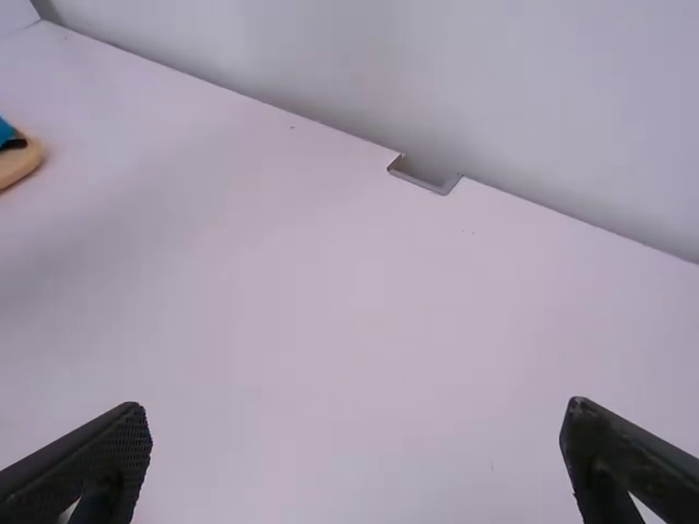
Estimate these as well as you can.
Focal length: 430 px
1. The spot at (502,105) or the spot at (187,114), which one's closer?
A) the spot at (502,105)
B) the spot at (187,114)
A)
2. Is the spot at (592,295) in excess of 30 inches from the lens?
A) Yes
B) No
B)
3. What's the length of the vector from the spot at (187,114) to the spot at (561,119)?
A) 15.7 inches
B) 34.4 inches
A)
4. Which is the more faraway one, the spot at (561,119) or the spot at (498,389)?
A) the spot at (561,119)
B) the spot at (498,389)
A)
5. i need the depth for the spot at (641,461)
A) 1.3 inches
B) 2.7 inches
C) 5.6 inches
B)
